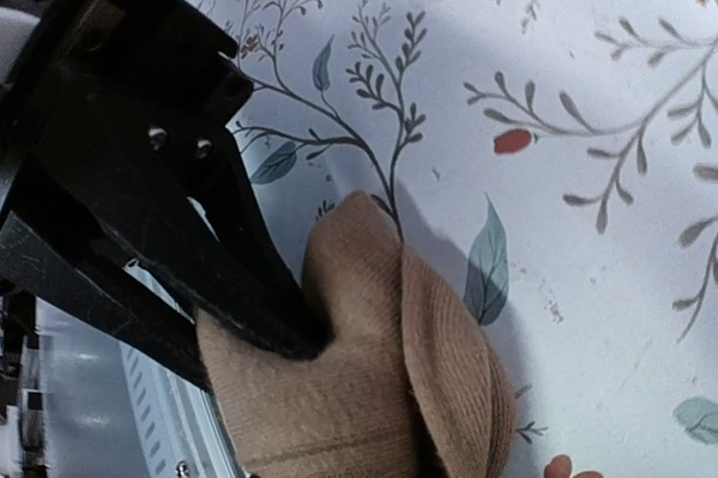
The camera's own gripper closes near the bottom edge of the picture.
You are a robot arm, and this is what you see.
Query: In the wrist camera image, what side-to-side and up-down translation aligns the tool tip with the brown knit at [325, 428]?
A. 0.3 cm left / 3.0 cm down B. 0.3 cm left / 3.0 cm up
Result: B
